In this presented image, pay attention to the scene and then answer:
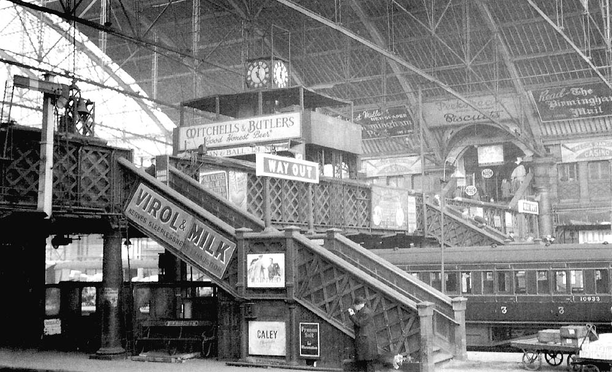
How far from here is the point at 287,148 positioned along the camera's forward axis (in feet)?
76.4

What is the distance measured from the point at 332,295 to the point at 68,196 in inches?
280

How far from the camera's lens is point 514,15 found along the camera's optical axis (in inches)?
1416

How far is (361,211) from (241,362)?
1112 centimetres

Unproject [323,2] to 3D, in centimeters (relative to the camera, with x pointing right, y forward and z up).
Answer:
(101, 3766, 1062)

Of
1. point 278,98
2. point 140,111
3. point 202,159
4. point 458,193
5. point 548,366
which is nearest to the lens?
point 548,366

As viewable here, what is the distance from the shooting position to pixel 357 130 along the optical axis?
2916 centimetres

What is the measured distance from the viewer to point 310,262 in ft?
49.8

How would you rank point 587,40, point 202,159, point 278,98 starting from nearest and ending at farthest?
point 202,159, point 278,98, point 587,40

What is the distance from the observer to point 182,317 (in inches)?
690

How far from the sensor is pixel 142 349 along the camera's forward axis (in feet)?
55.8

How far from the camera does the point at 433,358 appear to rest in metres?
14.4

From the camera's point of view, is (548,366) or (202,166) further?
(202,166)

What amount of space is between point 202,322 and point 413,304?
18.0ft

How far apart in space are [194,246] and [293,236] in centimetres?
274

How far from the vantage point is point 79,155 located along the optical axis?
16797mm

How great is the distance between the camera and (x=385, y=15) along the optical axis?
37469mm

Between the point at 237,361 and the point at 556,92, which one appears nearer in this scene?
the point at 237,361

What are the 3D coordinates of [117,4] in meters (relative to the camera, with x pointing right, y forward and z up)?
(-11.30, 39.09, 10.88)

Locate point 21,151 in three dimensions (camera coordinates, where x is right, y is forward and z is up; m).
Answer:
(-6.98, 15.98, 0.84)

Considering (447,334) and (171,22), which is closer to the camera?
(447,334)

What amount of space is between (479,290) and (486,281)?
358 mm

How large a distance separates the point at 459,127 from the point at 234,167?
89.7 ft
